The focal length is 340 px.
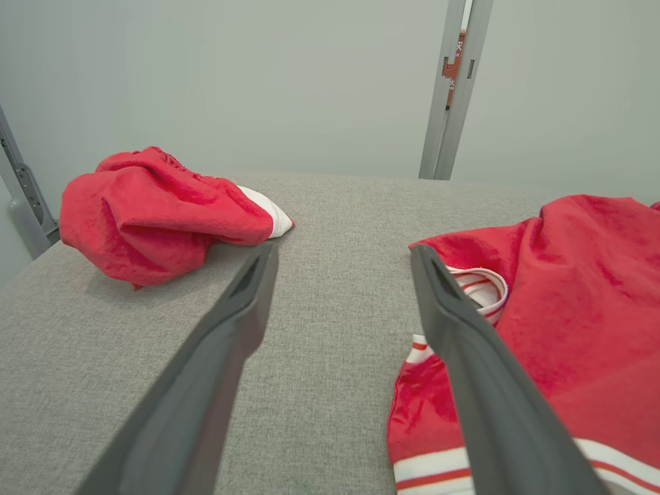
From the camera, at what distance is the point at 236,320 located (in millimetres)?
78

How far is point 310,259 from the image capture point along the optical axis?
0.295 m

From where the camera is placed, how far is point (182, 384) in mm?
64

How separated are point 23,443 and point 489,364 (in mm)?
239

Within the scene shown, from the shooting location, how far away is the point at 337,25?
0.612 meters

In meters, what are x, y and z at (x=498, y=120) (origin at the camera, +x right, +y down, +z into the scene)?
(0.359, -0.270, 0.693)

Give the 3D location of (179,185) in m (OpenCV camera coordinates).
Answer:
(-0.123, -0.051, 0.272)

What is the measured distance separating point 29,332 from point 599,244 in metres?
0.440

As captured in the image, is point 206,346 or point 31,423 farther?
point 31,423

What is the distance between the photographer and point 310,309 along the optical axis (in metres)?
0.249

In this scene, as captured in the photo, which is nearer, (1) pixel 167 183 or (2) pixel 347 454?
(2) pixel 347 454

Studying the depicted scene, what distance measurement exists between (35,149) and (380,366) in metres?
0.980

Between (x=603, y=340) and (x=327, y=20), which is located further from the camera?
(x=327, y=20)

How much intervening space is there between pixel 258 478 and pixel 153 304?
0.147 m

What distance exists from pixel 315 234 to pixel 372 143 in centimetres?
47.8

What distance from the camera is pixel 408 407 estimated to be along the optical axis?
19.0cm

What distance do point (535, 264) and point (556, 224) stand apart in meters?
0.057

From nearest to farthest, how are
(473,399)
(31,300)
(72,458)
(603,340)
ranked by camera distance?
(473,399) < (72,458) < (603,340) < (31,300)

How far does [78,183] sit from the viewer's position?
0.792 feet

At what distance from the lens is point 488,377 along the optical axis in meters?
0.063

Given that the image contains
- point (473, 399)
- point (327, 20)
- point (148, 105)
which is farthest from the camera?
point (148, 105)

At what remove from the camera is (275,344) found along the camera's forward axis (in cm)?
22.4

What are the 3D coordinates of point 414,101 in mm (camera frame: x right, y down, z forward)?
(175, -305, 682)
